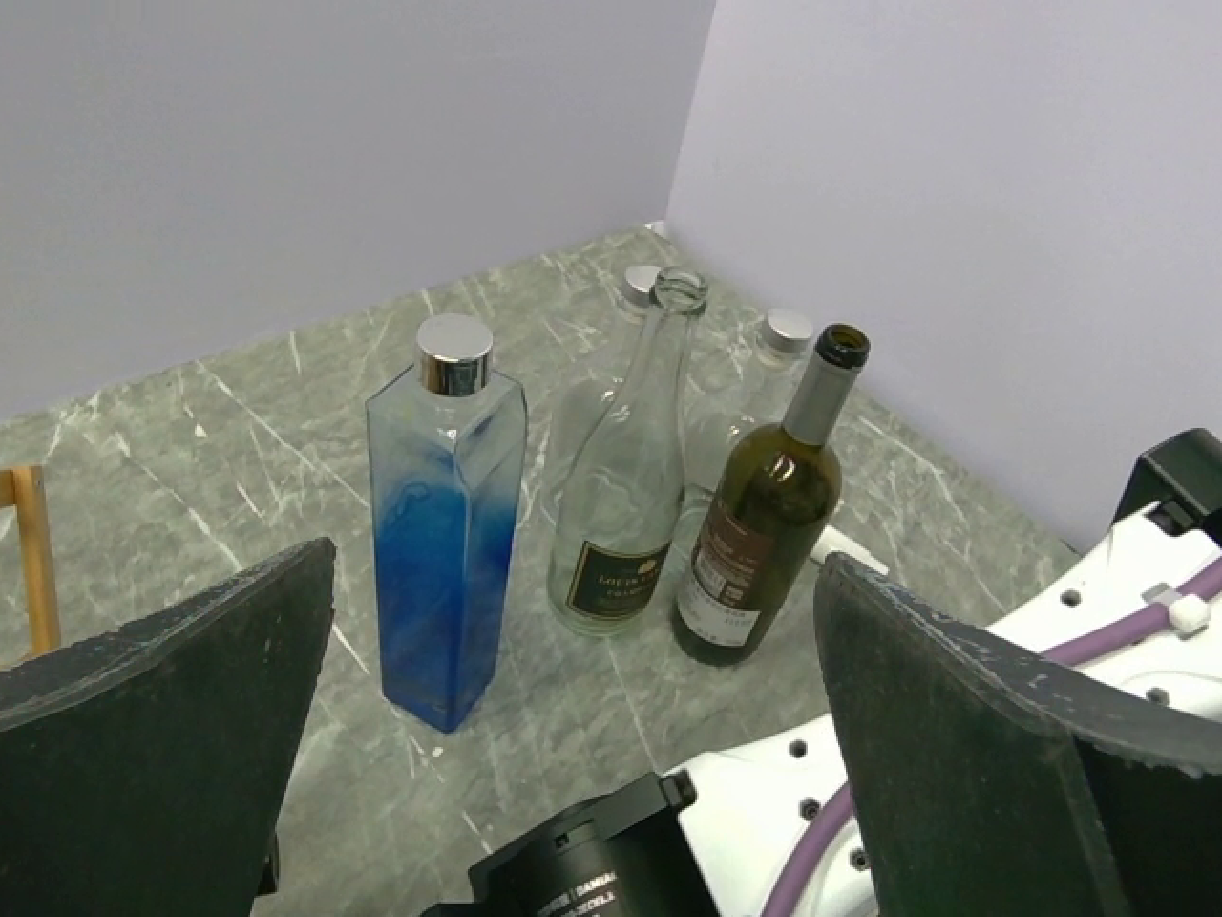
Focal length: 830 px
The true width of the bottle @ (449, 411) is 7.3 cm.
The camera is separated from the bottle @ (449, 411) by 36.8 cm.
